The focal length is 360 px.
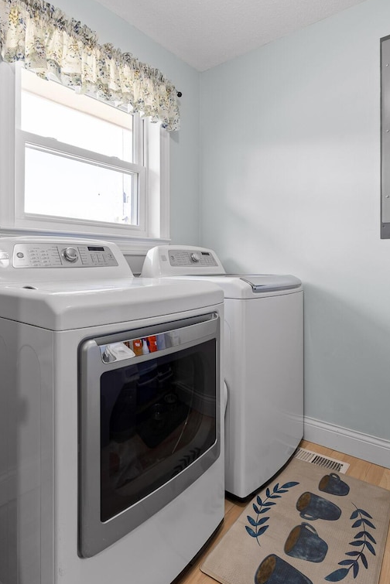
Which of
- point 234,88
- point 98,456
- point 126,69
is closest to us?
point 98,456

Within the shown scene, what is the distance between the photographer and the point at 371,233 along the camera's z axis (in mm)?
1854

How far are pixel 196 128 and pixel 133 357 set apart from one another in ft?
7.07

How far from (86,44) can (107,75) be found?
6.5 inches

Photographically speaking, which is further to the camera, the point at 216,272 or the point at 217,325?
the point at 216,272

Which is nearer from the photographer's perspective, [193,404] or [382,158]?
[193,404]

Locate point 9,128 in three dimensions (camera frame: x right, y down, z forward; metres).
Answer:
(-0.82, -0.73, 1.55)

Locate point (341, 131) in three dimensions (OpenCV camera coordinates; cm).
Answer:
(81, -90, 192)

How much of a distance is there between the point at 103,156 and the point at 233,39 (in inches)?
44.3

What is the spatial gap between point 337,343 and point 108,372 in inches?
59.6

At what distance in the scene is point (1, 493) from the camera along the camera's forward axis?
1.08m

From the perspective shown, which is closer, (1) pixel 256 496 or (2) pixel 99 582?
(2) pixel 99 582

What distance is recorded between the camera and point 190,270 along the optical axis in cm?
212

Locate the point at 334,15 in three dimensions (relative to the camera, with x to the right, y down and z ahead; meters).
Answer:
(0.79, -1.56, 1.90)

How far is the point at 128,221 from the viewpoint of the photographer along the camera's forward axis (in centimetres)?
229

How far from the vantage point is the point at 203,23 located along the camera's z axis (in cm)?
201

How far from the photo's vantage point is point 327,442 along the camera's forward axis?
2.07 meters

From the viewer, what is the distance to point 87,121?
203cm

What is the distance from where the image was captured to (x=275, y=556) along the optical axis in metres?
1.33

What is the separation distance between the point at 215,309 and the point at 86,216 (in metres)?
1.13

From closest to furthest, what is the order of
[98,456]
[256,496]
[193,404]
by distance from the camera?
[98,456] < [193,404] < [256,496]

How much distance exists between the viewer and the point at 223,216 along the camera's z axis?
2503 millimetres

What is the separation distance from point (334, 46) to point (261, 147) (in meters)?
0.67
